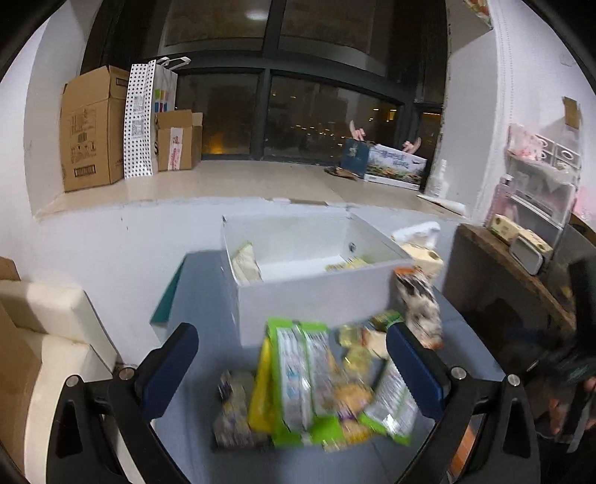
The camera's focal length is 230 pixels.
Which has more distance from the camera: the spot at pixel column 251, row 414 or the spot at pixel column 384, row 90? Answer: the spot at pixel column 384, row 90
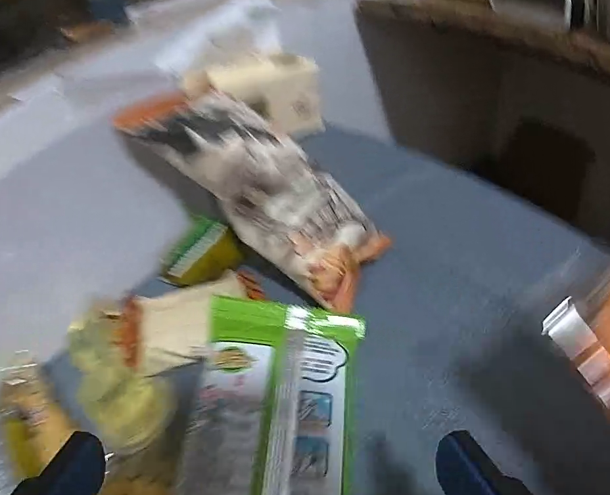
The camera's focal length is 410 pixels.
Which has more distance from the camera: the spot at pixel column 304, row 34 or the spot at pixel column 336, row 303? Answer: the spot at pixel column 304, row 34
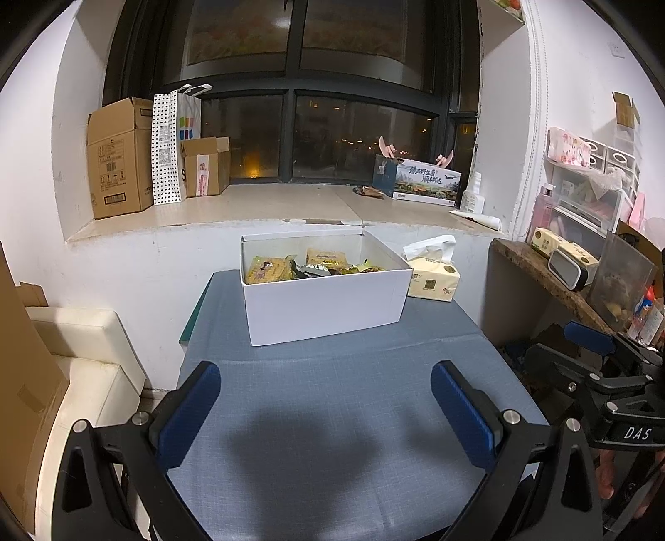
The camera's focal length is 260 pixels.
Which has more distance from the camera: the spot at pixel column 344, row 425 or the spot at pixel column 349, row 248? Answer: the spot at pixel column 349, row 248
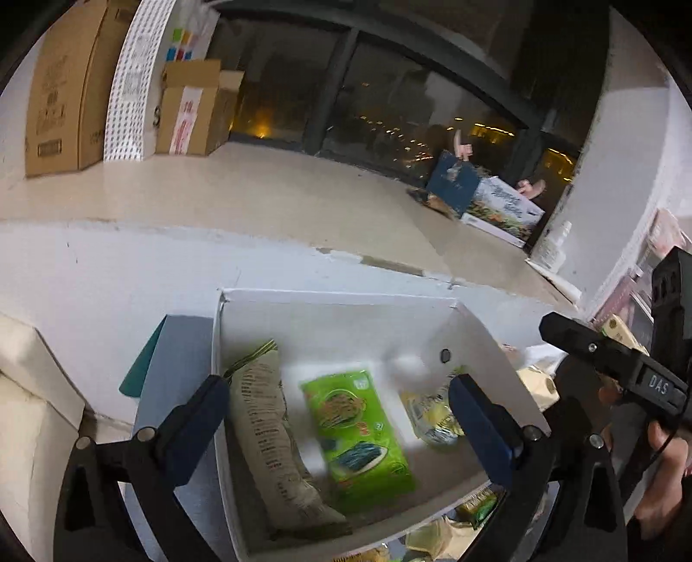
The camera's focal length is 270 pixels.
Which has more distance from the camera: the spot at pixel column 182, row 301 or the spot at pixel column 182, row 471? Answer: the spot at pixel column 182, row 301
